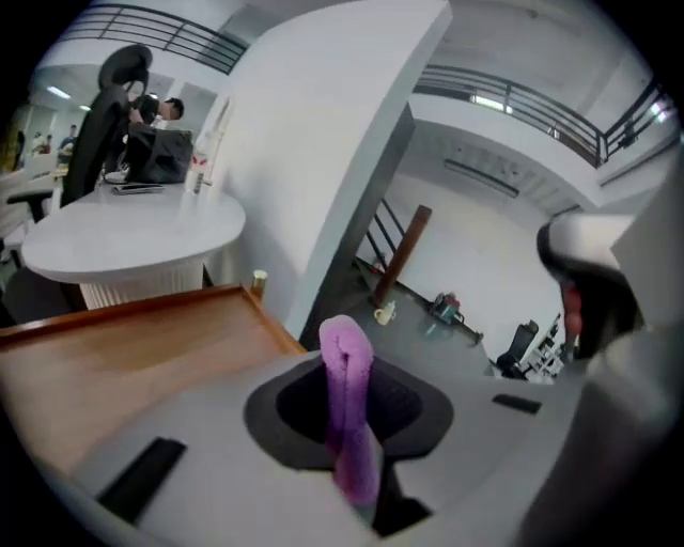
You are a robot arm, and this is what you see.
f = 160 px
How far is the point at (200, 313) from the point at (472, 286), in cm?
roughly 320.3 cm
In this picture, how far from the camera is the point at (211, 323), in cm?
roughly 18.0 cm
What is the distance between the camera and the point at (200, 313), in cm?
roughly 18.2 cm
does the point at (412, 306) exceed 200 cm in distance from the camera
yes
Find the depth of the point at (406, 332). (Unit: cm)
roughly 161.3 cm
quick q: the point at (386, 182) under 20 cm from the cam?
no
